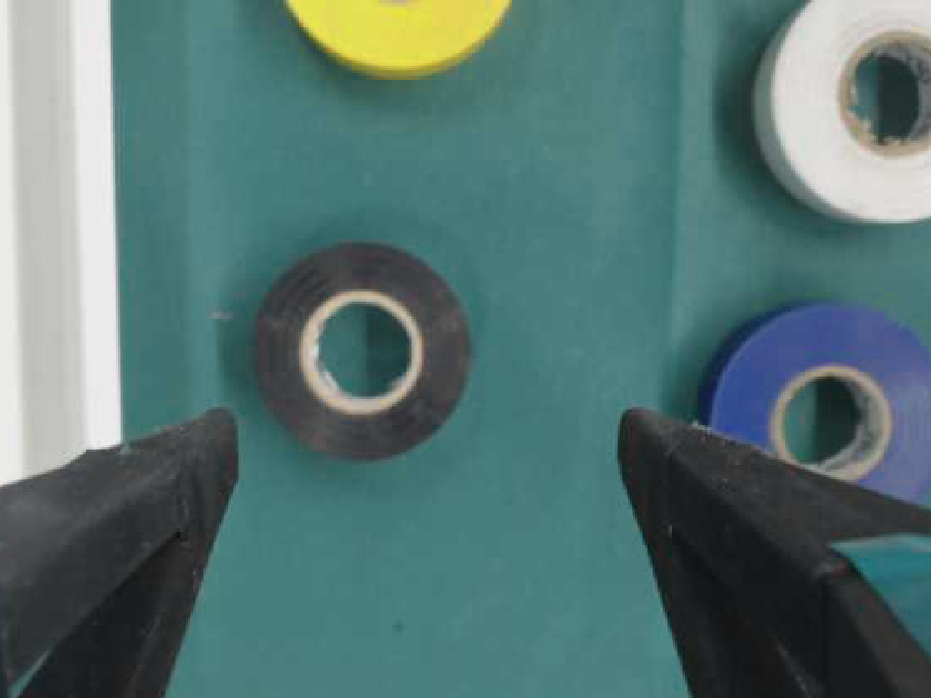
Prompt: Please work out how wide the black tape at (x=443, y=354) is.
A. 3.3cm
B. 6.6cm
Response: B. 6.6cm

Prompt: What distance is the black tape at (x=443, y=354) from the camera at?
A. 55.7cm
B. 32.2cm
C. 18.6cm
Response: B. 32.2cm

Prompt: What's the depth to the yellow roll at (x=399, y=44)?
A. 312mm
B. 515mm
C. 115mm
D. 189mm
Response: A. 312mm

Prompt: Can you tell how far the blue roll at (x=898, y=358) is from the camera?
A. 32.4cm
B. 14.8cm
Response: A. 32.4cm

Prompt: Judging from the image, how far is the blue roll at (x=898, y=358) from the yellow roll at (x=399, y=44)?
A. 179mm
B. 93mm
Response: A. 179mm

